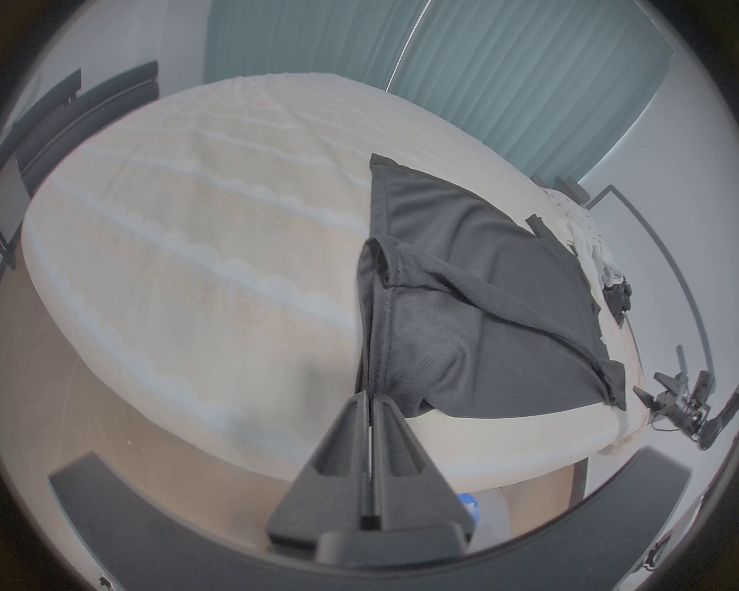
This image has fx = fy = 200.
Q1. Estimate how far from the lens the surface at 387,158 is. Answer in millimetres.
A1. The depth of the surface at 387,158 is 235 mm.

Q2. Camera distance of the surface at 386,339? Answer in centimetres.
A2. The depth of the surface at 386,339 is 11.5 cm.

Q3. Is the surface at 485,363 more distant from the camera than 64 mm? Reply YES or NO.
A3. YES

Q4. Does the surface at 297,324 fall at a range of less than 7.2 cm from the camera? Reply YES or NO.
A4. NO

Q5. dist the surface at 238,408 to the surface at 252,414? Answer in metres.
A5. The surface at 252,414 lies at a distance from the surface at 238,408 of about 0.008 m.

